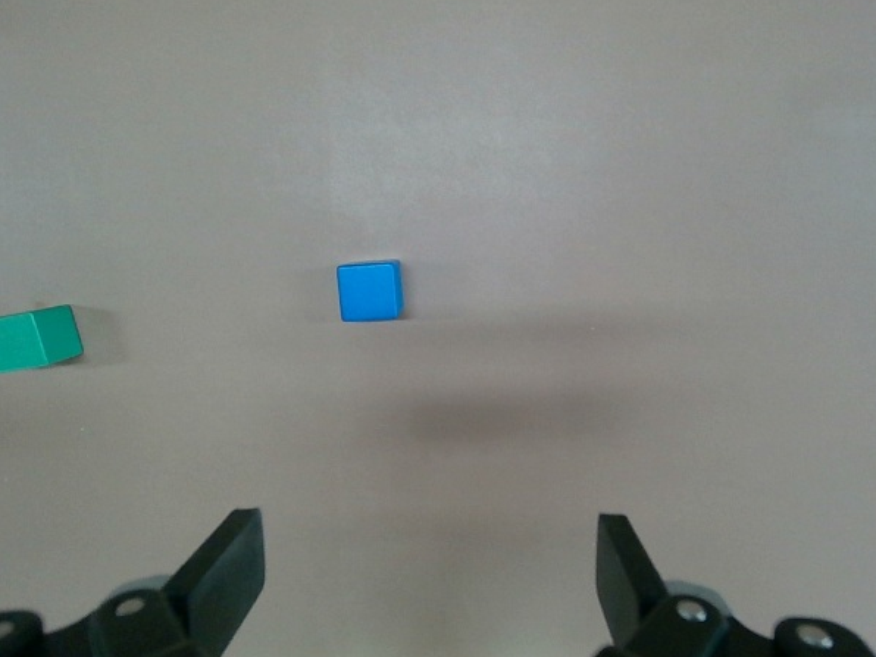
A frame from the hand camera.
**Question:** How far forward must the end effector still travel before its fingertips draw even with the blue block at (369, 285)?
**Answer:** 0.340m

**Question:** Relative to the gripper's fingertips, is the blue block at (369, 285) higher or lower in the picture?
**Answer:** higher

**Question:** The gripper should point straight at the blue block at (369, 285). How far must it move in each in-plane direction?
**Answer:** left: 0.075m, then up: 0.049m

